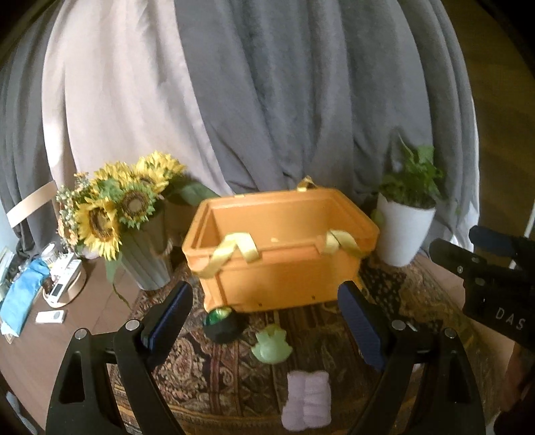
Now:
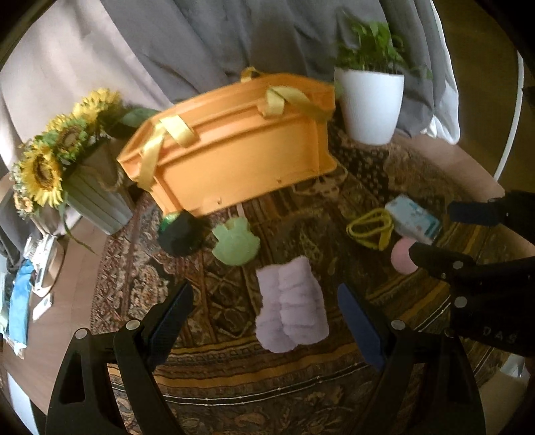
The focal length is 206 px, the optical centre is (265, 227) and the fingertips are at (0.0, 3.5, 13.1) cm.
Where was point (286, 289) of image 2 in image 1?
[310, 393]
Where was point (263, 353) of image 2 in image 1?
[278, 428]
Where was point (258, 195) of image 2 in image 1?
[293, 306]
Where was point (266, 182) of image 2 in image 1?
[302, 297]
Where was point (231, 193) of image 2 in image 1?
[271, 301]
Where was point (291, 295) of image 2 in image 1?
[313, 398]
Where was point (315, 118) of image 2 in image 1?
[356, 257]
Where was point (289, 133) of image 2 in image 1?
[332, 264]
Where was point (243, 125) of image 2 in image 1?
[300, 256]
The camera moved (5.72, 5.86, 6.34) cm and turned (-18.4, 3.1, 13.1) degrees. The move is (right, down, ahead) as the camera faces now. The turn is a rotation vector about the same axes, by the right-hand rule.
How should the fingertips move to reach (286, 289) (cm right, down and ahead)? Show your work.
Match in image 1: (310, 393)
Lens distortion: too large to triangulate
Depth by eye ≈ 16.5 cm
Right of the camera ≈ 1.8 cm
Down from the camera ≈ 5.2 cm
From the fingertips = (right, down, depth) - fingertips = (1.8, 5.2, 16.5) - (0.0, 3.5, 13.1) = (1.8, 1.7, 3.4) cm
Would closing now pinch that exact spot? no
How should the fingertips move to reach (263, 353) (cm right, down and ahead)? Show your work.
Match in image 1: (278, 428)
Lens distortion: too large to triangulate
Depth by eye ≈ 17.2 cm
Right of the camera ≈ -0.2 cm
Down from the camera ≈ 12.2 cm
From the fingertips = (right, down, depth) - fingertips = (-0.2, 12.2, 17.2) - (0.0, 3.5, 13.1) = (-0.2, 8.7, 4.1) cm
Would closing now pinch that exact spot? no
